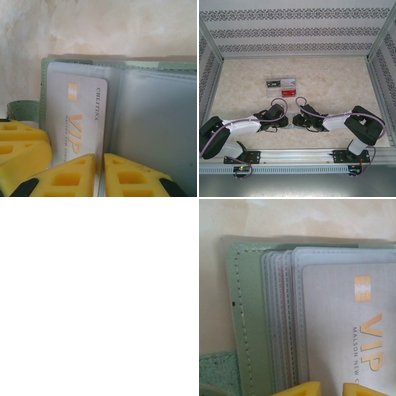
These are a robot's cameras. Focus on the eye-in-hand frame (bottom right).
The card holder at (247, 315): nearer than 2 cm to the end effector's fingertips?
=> no
